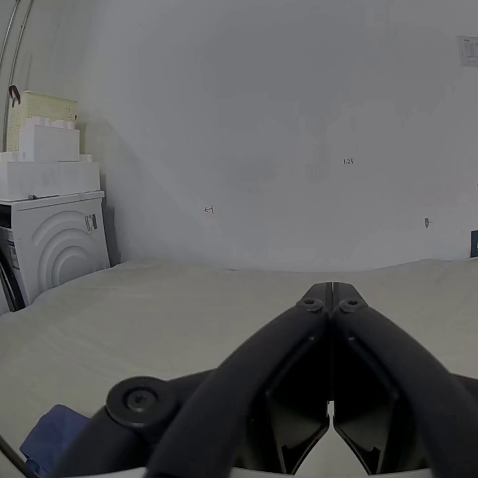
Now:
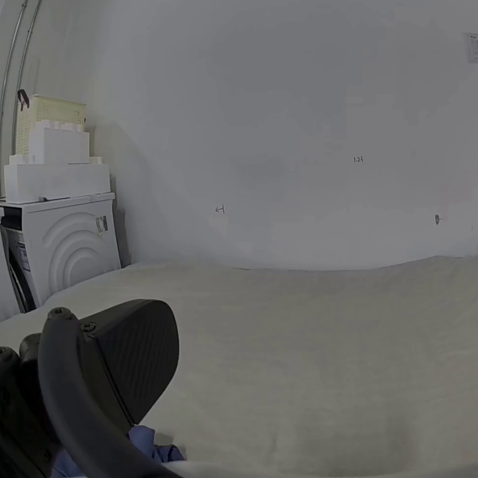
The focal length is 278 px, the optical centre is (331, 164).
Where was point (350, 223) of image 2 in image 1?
[339, 225]
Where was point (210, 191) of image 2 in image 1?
[199, 191]
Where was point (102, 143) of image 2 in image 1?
[92, 140]
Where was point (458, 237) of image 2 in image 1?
[447, 240]
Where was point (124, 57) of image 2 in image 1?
[117, 54]
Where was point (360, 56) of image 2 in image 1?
[352, 57]
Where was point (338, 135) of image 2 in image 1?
[329, 136]
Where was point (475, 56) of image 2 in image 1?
[468, 59]
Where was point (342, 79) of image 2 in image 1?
[334, 80]
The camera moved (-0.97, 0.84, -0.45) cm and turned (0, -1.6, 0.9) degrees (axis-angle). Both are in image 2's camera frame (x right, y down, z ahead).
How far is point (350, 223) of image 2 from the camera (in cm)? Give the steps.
Same point in image 1: (339, 225)
Lens distortion: small
With the camera's turn undone = (339, 225) rotated by (0, 1.6, -0.9) degrees = (348, 225)
Shift in x = 348 − 350 = -2 px, too small to triangulate
Depth ≈ 117.5 cm
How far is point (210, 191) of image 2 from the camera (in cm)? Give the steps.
Same point in image 1: (199, 191)
Lens distortion: too large to triangulate
Depth ≈ 121.4 cm
